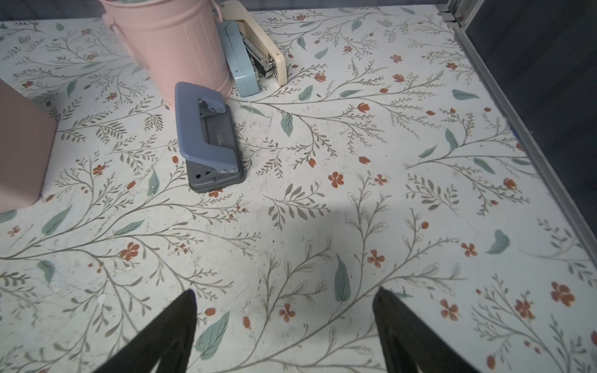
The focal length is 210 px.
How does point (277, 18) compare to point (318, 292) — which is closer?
point (318, 292)

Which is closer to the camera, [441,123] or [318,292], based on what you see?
[318,292]

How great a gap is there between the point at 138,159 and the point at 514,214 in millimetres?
400

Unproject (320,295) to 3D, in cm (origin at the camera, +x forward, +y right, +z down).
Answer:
(17.7, 2.6, 8.9)

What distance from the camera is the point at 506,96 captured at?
0.31m

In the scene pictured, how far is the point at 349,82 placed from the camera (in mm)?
294

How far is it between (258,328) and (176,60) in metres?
0.24

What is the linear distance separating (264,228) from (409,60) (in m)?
0.32

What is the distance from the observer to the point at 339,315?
0.556 feet

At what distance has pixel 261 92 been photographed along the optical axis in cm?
28.6

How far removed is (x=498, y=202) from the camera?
210mm

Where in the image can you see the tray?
(18, 145)

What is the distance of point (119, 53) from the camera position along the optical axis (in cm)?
33.4

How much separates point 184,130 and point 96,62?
27.9cm

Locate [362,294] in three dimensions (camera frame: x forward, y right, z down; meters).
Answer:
(0.176, 0.062, 0.088)

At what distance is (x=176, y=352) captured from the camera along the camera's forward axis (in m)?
0.08

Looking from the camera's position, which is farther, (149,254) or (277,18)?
(277,18)

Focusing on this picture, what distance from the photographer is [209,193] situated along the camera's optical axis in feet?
0.73
